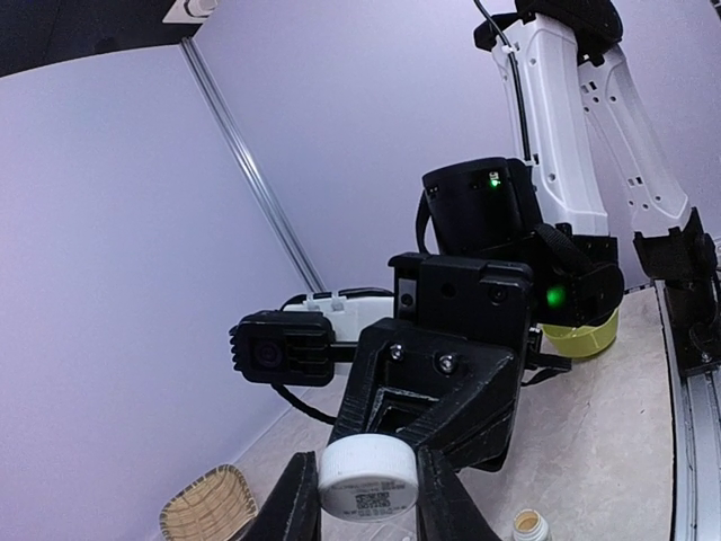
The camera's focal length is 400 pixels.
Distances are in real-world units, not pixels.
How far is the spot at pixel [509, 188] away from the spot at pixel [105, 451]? ~71.6 centimetres
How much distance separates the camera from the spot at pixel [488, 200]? ~21.9 centimetres
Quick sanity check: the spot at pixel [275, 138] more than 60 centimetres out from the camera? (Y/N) Y
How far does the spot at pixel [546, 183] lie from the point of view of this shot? ~25.6 centimetres
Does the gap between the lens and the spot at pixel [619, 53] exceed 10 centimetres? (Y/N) Y
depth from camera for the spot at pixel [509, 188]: ~22.0 centimetres
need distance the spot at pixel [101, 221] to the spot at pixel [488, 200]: ~72.0 centimetres
